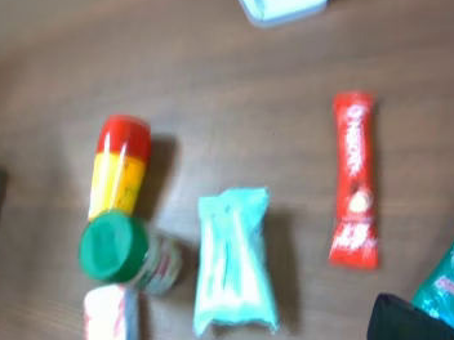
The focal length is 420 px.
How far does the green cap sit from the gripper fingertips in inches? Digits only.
11.1
